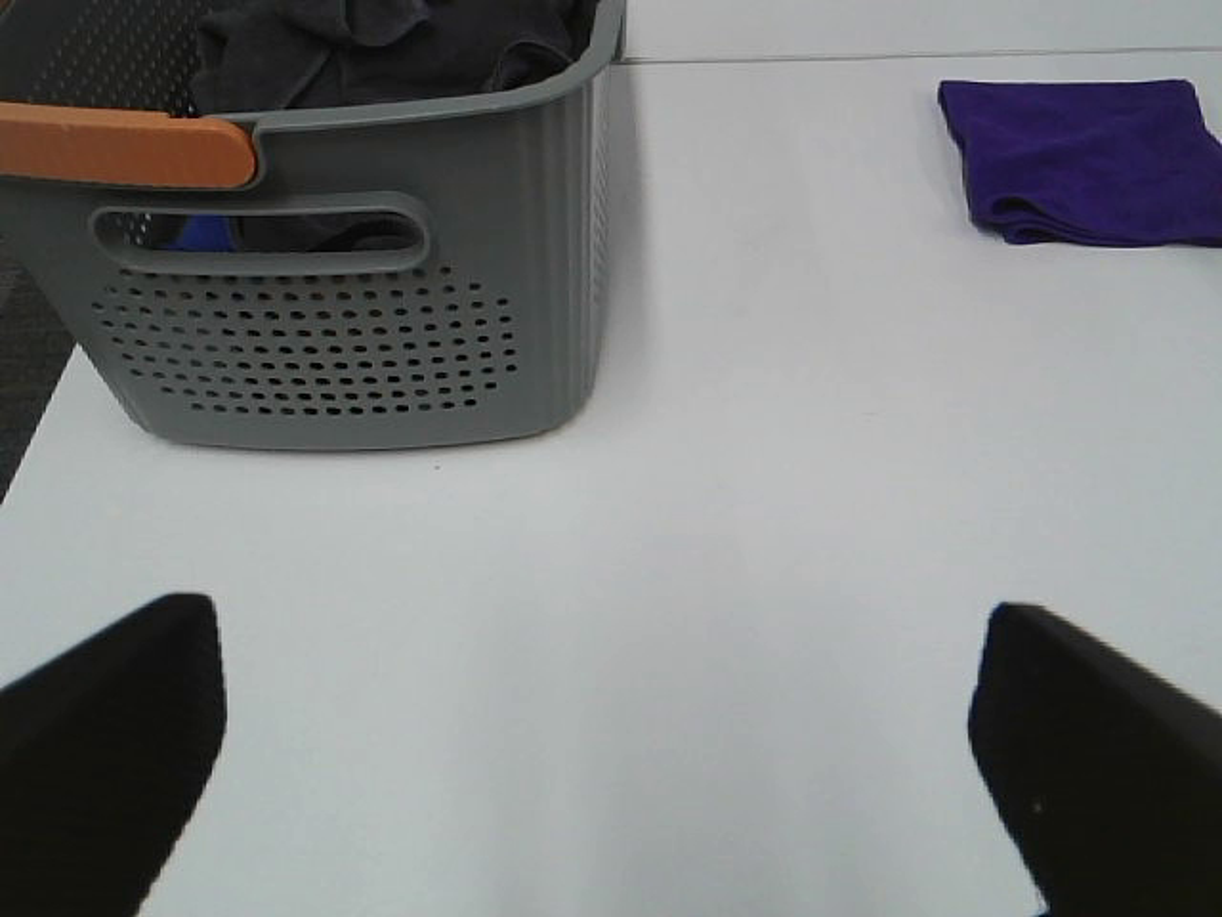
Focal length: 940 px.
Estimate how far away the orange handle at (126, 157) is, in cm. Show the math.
Actual size ≈ 2.5 cm
Edge pixels: (125, 186), (130, 112)
Size in the image = √((130 - 125)² + (186 - 112)²) = 74 px
Distance from the camera = focal length × actual size / size in the image = 940 × 2.5 / 74 = 31.8 cm
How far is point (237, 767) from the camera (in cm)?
36.0
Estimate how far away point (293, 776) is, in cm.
35.6
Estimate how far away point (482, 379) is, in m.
0.411
